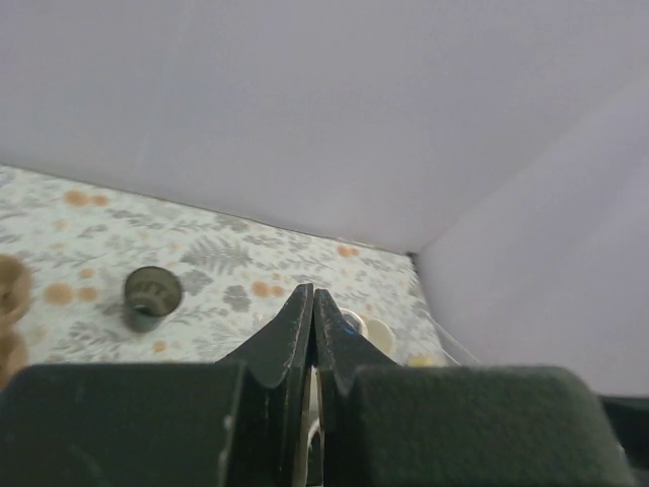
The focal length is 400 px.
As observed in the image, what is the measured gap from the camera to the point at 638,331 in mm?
728

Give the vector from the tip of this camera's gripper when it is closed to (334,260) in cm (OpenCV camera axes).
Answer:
(4.6, 1.5, 85.8)

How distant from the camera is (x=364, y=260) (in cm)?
107.0

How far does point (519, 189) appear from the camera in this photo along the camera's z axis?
0.979 meters

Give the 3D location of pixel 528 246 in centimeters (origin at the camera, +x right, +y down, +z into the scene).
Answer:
(50.3, -0.3, 93.7)

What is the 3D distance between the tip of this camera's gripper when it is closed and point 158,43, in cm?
60.6

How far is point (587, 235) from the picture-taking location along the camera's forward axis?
2.725 feet

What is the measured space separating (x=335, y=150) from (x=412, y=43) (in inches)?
9.84

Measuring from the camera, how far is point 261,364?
0.076 meters

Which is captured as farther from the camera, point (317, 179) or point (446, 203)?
point (446, 203)

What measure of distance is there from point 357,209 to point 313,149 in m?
0.234

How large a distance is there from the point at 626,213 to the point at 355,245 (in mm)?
597

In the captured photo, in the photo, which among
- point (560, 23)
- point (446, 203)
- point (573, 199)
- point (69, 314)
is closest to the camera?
point (69, 314)

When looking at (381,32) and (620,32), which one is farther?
(620,32)

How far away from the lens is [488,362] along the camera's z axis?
96.8 centimetres

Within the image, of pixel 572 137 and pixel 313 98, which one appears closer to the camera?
pixel 313 98

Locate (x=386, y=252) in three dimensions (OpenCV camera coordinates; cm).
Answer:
(20.2, 1.4, 114.3)

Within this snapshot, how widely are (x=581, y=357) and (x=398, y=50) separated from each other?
0.700 metres

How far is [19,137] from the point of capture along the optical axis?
0.677 meters

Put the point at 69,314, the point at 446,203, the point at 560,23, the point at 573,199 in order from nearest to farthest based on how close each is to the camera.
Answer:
1. the point at 69,314
2. the point at 560,23
3. the point at 573,199
4. the point at 446,203

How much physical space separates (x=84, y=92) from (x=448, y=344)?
97.5 centimetres

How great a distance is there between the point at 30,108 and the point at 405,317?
0.890 meters

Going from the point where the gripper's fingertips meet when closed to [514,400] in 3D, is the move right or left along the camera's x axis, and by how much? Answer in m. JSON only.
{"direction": "right", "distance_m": 0.017}

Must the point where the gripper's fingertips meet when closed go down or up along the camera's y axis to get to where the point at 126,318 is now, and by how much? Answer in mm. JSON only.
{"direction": "down", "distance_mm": 99}

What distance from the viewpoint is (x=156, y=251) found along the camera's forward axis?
2.482ft

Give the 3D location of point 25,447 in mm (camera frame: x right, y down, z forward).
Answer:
(-21, 15, 29)

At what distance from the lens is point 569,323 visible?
32.72 inches
